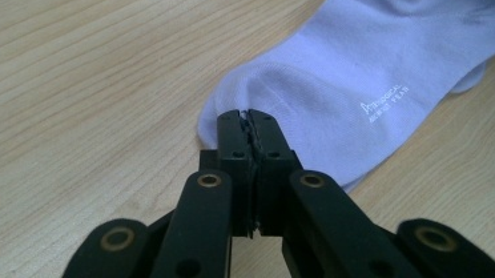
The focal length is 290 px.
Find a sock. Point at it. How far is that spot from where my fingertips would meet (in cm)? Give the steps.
Where the fingertips would meet: pixel (239, 137), depth ≈ 11.4 cm
Sock: pixel (391, 47), depth ≈ 16.9 cm
Forward = object depth − fingertip depth = 16.9 − 11.4 = 5.5 cm
Right of the fingertips ≈ 9.5 cm
Down from the fingertips ≈ -5.0 cm
Distance = √(forward² + right² + down²) = √(5.5² + 9.5² + (-5.0)²) = 12.1 cm
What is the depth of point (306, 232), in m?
0.062
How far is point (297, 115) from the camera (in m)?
0.139
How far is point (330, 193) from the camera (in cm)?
6.7
